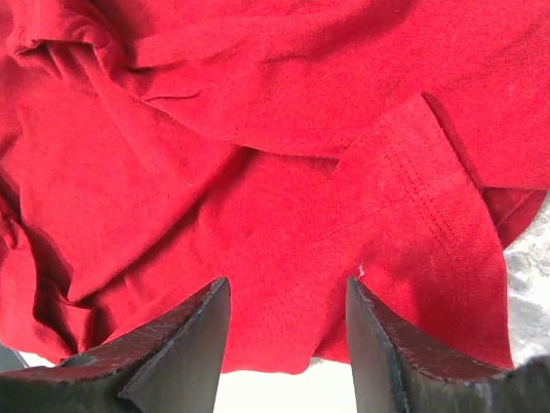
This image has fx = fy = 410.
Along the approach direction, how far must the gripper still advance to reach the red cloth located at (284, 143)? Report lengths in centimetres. approx. 8.0 cm
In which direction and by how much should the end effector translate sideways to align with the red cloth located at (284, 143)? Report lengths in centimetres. left 0.3 cm
